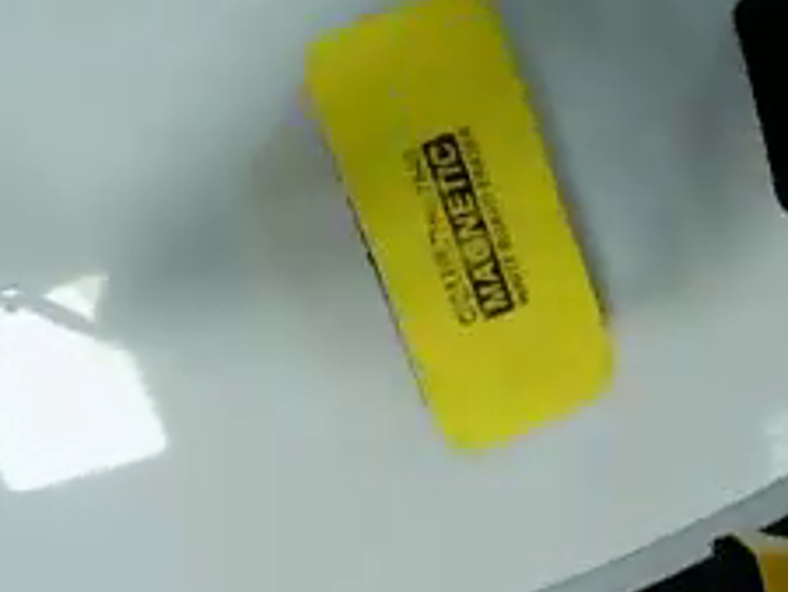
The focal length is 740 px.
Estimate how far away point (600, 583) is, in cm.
21.0
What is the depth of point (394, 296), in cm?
17.5
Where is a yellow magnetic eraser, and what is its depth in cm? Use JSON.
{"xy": [422, 103], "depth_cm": 17.1}
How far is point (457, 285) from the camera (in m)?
0.17
